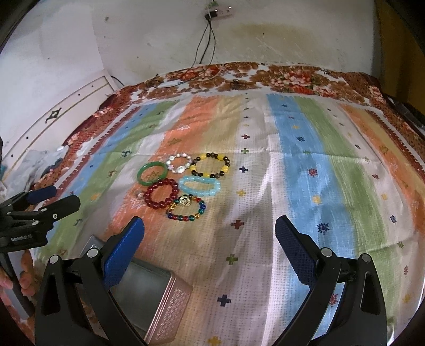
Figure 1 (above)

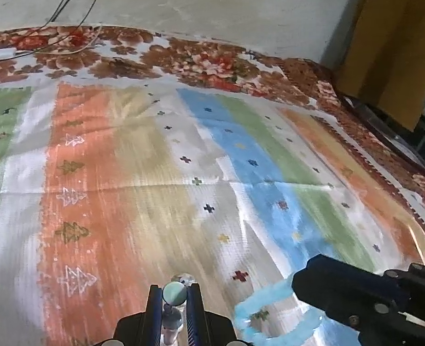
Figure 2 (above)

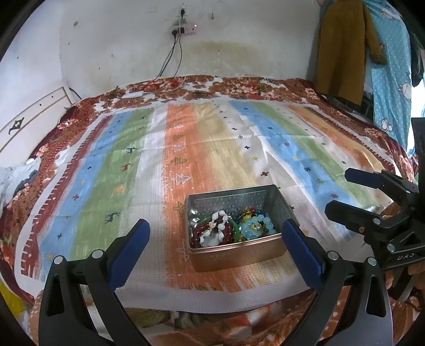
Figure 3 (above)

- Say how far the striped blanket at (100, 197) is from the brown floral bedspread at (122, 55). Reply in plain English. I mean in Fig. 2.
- Roughly 25.6 inches.
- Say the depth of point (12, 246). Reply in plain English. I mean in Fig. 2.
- Around 10.0 inches.
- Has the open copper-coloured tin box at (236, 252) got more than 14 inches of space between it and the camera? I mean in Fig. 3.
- No
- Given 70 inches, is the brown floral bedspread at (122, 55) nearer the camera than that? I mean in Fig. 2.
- Yes
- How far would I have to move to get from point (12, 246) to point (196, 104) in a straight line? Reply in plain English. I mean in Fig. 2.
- I get 22.2 inches.
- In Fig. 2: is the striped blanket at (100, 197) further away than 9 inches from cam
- Yes
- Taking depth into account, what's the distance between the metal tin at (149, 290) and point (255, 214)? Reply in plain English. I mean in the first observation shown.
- Estimated: 7.2 inches.
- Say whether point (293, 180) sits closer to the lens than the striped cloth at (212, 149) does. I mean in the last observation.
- Yes
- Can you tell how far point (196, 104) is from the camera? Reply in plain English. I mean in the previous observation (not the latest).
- Its depth is about 28.4 inches.
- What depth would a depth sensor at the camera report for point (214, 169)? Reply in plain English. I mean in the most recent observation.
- It's about 15.0 inches away.
